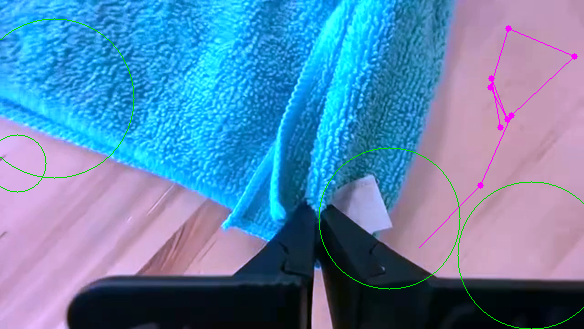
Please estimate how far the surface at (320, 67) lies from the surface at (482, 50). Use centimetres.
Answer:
Approx. 7.3 cm
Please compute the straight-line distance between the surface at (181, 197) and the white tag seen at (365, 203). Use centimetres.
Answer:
Approx. 7.1 cm
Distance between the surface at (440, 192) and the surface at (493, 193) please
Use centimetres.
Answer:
Approx. 2.5 cm
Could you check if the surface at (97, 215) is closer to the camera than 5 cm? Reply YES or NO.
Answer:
NO
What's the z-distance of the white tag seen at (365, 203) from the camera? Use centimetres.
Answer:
Approx. 11.4 cm
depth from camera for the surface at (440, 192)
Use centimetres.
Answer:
Approx. 12.7 cm
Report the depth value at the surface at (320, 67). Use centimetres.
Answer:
Approx. 11.1 cm
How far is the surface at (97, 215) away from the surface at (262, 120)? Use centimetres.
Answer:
Approx. 7.3 cm
